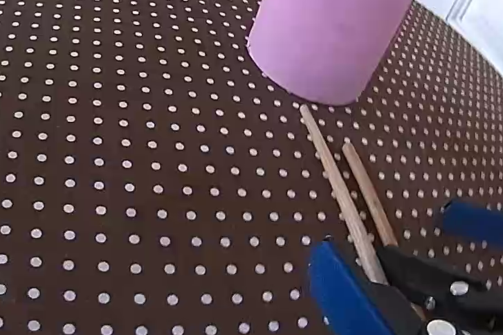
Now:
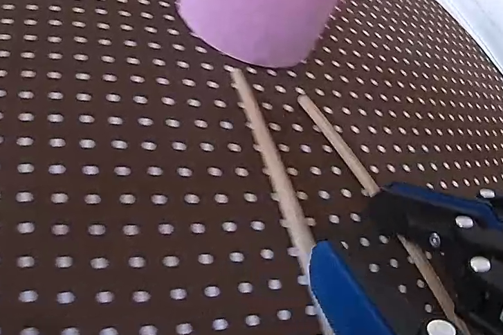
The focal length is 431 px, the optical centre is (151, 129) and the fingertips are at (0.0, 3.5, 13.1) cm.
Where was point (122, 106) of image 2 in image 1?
[196, 134]
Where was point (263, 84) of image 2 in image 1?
[325, 120]
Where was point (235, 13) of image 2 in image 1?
[300, 55]
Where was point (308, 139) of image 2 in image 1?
[366, 168]
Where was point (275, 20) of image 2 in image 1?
[335, 62]
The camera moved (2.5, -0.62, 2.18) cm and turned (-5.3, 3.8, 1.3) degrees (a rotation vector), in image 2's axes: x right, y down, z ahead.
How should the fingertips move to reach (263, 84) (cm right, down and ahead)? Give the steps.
Same point in image 1: (325, 120)
Lens distortion: too large to triangulate
Depth ≈ 20.9 cm
Right of the camera ≈ 5.6 cm
Down from the camera ≈ -2.2 cm
From the fingertips = (right, down, depth) - fingertips = (5.6, -2.2, 20.9) - (0.0, 3.5, 13.1) = (5.6, -5.7, 7.8) cm
Would the fingertips close on that exact spot? no
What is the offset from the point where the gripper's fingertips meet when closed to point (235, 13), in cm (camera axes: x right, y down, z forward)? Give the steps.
Same point in image 1: (300, 55)
Lens distortion: too large to triangulate
Depth ≈ 20.1 cm
Right of the camera ≈ 4.1 cm
Down from the camera ≈ -5.6 cm
From the fingertips = (right, down, depth) - fingertips = (4.1, -5.6, 20.1) - (0.0, 3.5, 13.1) = (4.1, -9.1, 7.0) cm
Would the fingertips close on that exact spot? no
